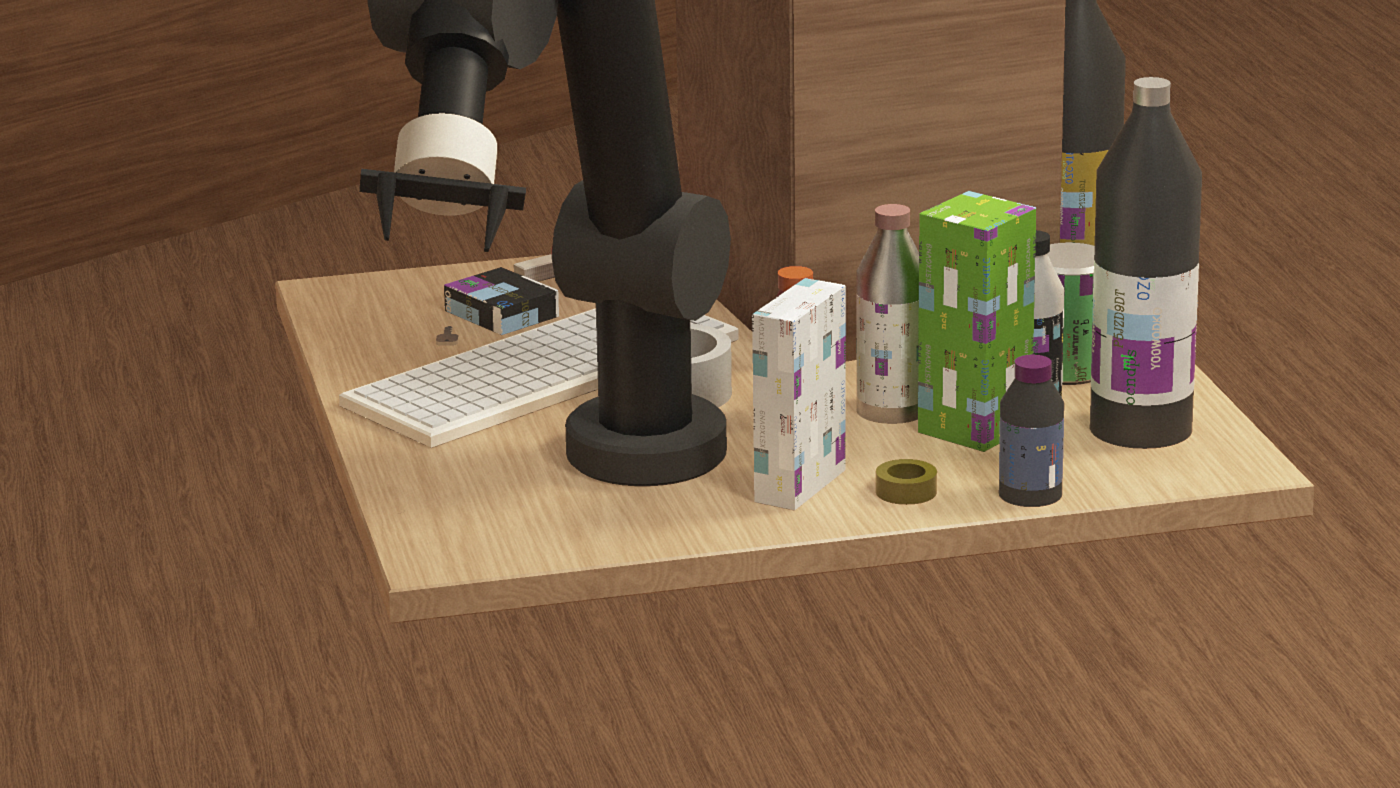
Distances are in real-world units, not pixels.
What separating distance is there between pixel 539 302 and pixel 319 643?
113.9cm

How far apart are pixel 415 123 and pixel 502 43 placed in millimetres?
108

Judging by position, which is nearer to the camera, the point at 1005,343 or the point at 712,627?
the point at 1005,343

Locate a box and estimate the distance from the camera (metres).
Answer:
(972,313), 3.045 metres

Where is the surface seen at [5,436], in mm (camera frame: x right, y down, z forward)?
(-957, 59, 5006)

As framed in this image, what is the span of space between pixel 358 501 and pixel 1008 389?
0.55 m

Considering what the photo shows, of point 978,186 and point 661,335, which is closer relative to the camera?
point 661,335

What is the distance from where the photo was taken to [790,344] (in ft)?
9.60

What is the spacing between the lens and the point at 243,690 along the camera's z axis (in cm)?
428.5

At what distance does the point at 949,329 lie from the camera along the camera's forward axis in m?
3.07

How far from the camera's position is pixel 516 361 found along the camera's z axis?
10.655 feet

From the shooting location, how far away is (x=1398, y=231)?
18.608ft

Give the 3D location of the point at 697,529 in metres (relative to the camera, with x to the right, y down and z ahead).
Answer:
(-0.002, 0.110, 2.949)

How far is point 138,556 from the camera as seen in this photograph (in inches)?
182.54

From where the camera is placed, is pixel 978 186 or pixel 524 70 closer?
pixel 978 186

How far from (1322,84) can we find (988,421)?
135.65 inches

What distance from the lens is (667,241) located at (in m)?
2.95

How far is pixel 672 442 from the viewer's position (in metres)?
3.03
